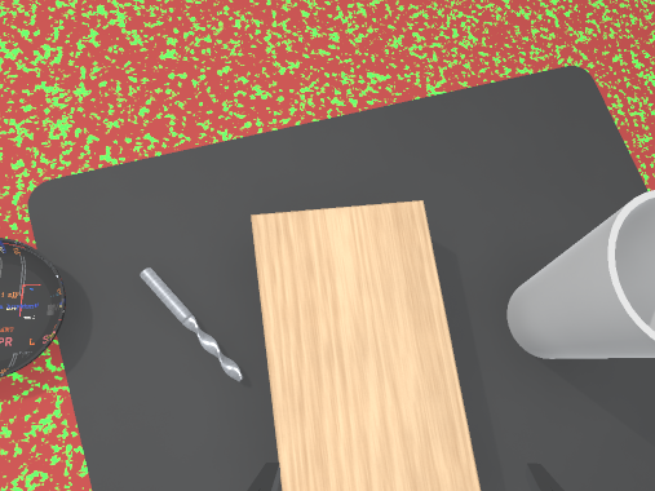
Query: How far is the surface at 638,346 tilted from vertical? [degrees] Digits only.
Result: 5
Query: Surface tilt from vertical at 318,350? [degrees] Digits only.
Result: 90
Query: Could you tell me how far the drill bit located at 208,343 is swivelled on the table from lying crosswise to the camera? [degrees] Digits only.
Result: 48
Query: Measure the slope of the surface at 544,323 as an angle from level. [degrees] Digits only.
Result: 85
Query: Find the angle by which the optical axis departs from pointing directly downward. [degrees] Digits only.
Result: 19
